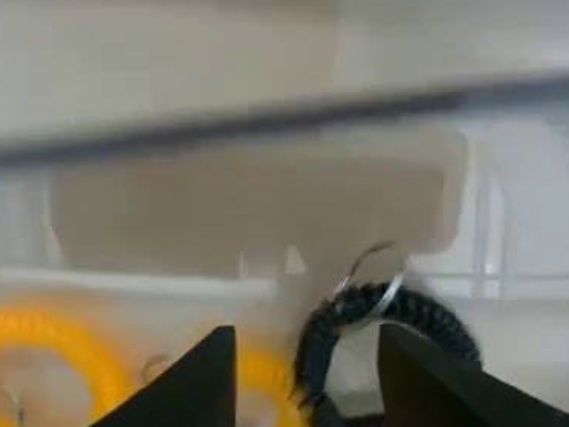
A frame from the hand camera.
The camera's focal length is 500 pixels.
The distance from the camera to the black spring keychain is 143 mm.
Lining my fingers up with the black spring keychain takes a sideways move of 19 mm to the right.
